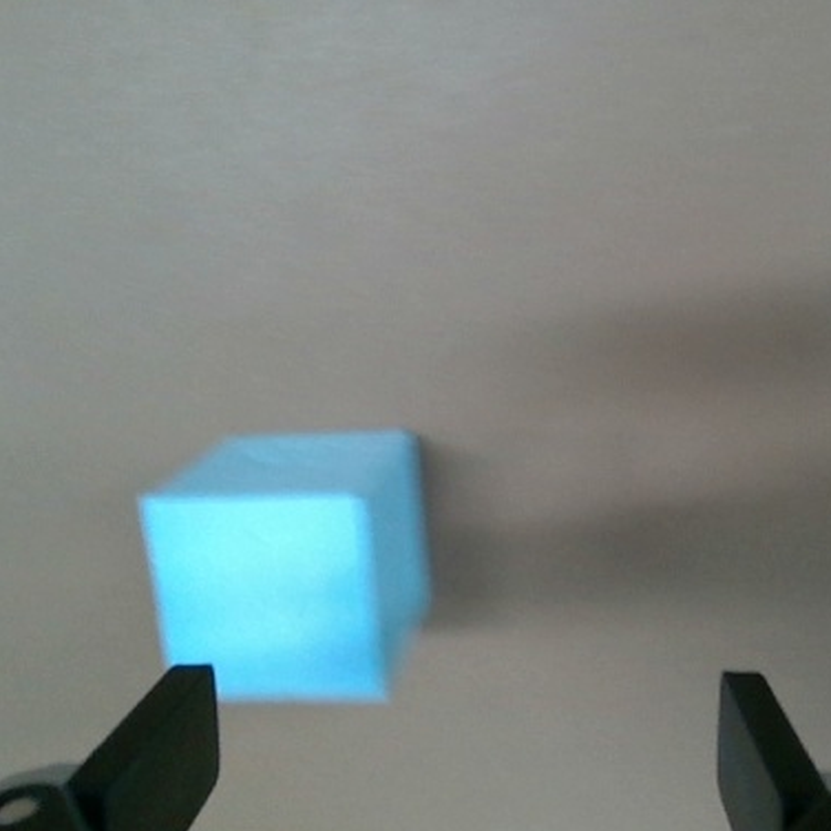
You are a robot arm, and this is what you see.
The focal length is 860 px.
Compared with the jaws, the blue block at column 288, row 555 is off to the left.
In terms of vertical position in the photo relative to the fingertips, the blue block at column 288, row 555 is further up.
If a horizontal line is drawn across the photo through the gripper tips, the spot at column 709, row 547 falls above it.
